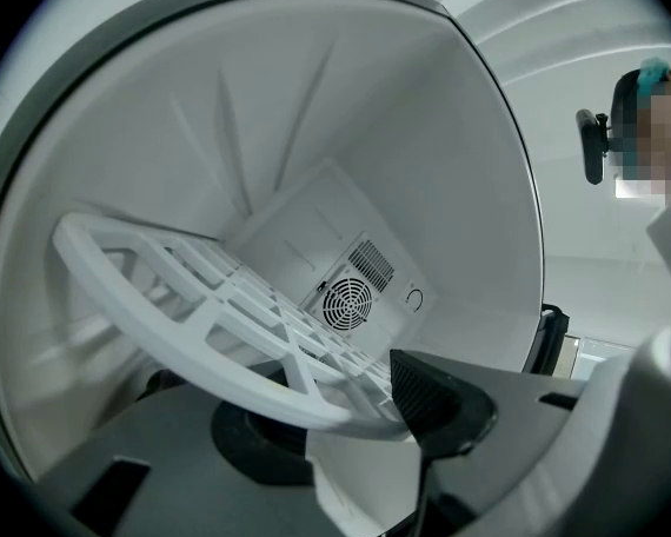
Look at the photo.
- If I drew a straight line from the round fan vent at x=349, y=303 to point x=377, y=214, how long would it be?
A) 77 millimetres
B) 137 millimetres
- B
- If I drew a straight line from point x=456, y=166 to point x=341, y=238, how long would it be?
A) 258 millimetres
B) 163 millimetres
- B
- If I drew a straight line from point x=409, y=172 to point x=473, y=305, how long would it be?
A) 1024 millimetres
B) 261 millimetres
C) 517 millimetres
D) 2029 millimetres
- B
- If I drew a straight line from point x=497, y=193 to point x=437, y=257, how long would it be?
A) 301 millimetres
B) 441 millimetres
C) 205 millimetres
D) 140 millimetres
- D
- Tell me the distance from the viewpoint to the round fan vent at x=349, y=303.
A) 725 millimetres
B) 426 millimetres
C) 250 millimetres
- C
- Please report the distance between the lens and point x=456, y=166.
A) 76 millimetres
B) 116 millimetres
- B
